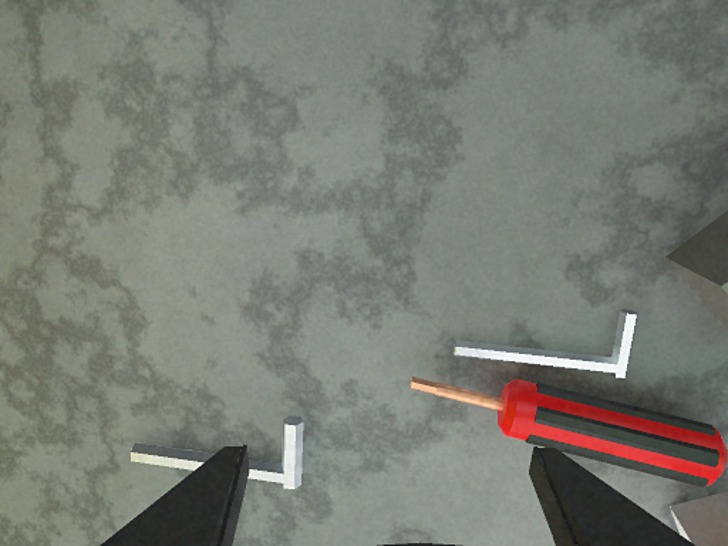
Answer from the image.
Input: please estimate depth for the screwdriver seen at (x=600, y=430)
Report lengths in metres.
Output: 0.194 metres
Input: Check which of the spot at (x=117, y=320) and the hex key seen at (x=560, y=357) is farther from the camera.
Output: the spot at (x=117, y=320)
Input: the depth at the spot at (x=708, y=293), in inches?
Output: 7.1 inches
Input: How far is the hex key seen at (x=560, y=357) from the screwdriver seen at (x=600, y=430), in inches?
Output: 1.1 inches
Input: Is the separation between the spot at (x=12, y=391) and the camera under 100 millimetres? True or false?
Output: false
